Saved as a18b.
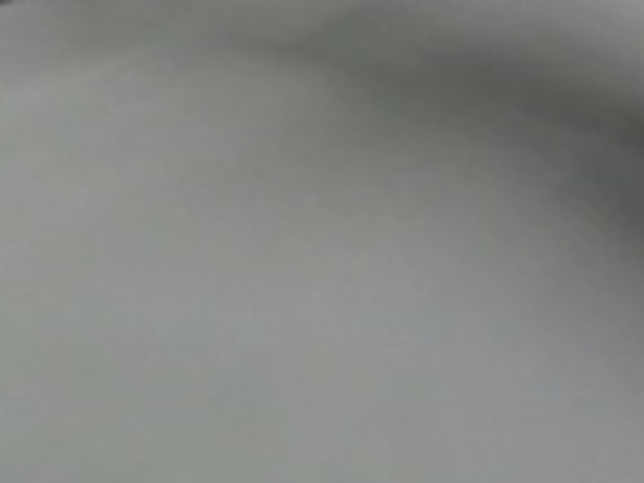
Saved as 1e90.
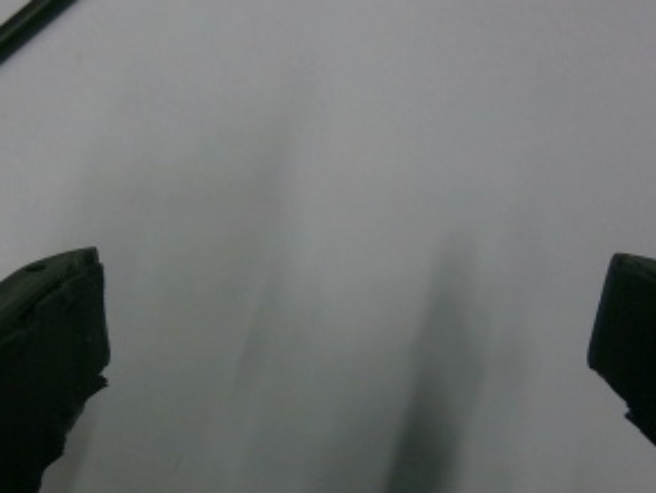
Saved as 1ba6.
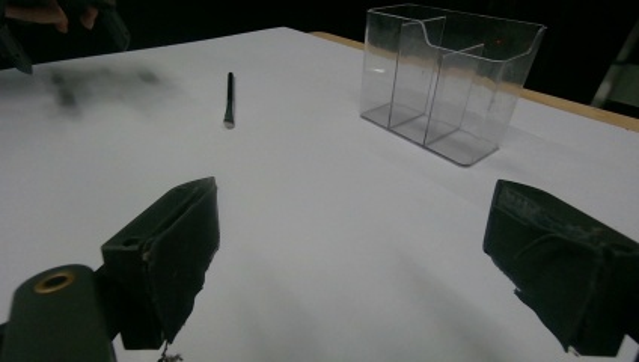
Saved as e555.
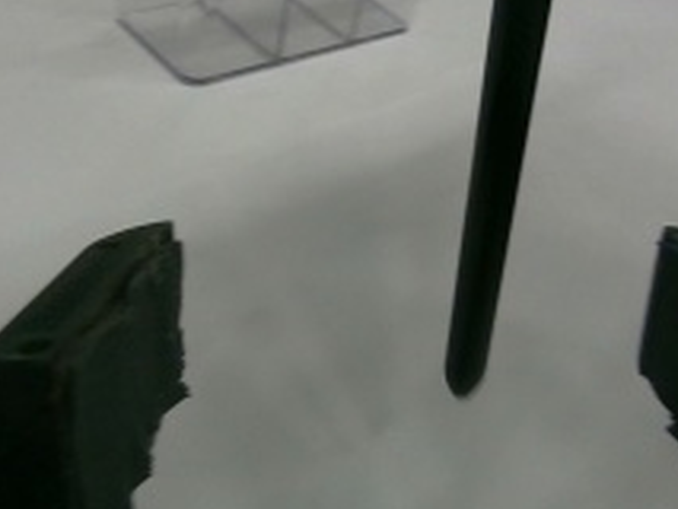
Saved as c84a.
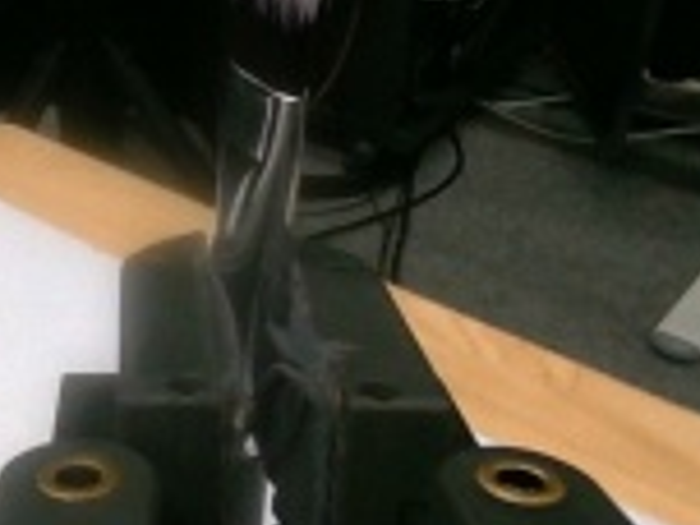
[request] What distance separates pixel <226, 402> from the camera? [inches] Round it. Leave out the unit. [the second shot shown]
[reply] 5
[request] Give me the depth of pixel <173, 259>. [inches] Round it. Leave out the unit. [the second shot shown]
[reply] 6
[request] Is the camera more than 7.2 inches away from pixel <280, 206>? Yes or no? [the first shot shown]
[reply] Yes.
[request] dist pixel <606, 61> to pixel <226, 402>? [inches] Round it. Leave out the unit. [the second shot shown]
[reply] 6
